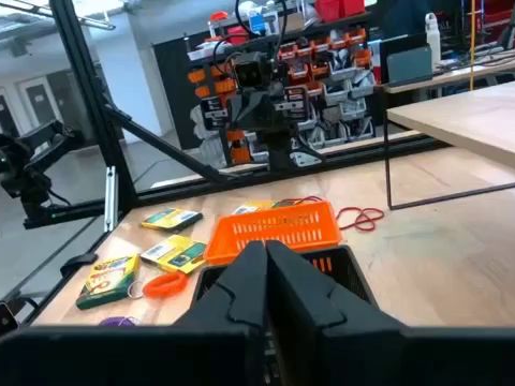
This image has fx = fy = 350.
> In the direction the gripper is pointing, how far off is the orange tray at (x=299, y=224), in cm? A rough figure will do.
Close to 32 cm.
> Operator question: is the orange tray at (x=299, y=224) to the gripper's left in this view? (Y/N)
N
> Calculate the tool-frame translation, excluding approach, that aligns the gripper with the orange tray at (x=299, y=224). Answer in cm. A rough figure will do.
Go 9 cm right and 14 cm down.
